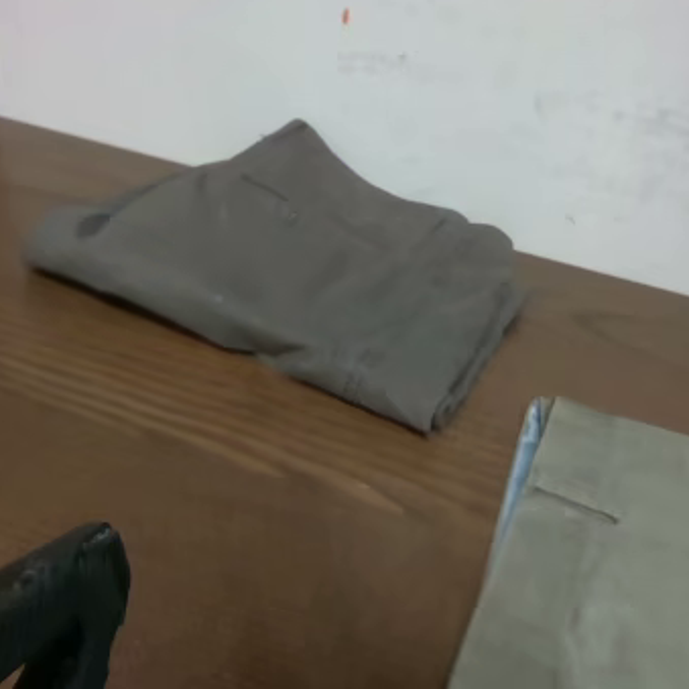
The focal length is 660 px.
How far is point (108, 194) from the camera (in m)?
0.547
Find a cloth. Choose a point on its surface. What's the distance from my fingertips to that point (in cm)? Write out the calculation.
Where the fingertips would meet: at (432, 558), depth ≈ 9.5 cm
Cloth: at (328, 275), depth ≈ 44.5 cm
Ahead = object depth - fingertip depth = 44.5 - 9.5 = 35.0 cm
Right of the fingertips ≈ -7.4 cm
Down from the fingertips ≈ -6.7 cm
Distance = √(ahead² + right² + down²) = √(35.0² + (-7.4)² + (-6.7)²) = 36.4 cm
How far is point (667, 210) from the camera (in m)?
0.567
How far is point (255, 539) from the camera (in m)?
0.291
